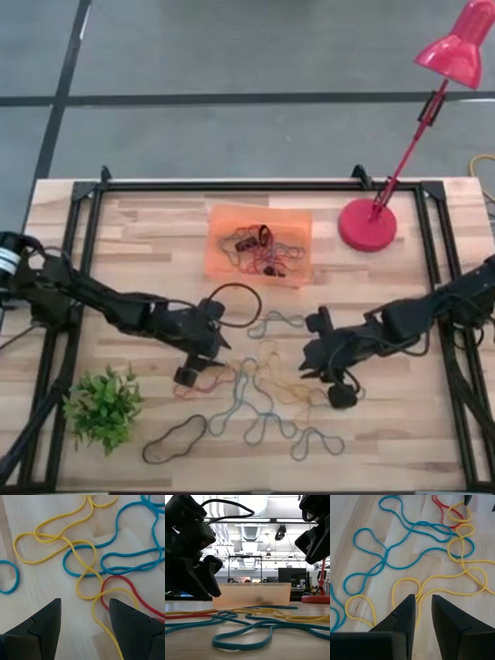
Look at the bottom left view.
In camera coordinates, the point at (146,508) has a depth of 18.3 centimeters.
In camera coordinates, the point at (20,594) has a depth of 14.1 centimeters.
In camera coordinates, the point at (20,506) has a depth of 19.4 centimeters.
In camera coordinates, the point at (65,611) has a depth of 13.3 centimeters.
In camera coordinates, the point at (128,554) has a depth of 15.4 centimeters.
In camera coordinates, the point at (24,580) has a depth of 14.7 centimeters.
